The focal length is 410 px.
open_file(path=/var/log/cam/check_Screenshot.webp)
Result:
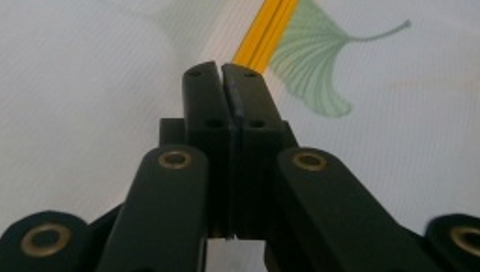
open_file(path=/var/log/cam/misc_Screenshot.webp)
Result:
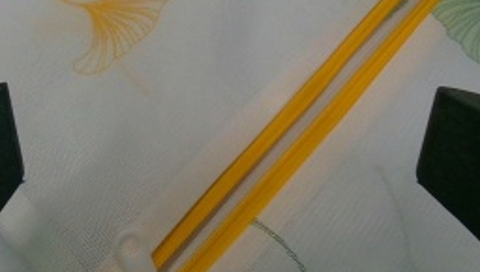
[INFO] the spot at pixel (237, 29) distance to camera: 15.0 centimetres
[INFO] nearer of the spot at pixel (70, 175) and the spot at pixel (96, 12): the spot at pixel (70, 175)
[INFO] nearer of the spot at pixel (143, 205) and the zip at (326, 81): the spot at pixel (143, 205)
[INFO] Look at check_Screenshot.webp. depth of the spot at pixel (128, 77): 12.5 centimetres
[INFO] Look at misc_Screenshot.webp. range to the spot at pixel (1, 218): 11.7 centimetres
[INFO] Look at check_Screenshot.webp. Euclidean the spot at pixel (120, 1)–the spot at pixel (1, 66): 4.4 centimetres
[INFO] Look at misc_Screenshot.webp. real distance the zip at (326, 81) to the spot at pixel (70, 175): 9.2 centimetres
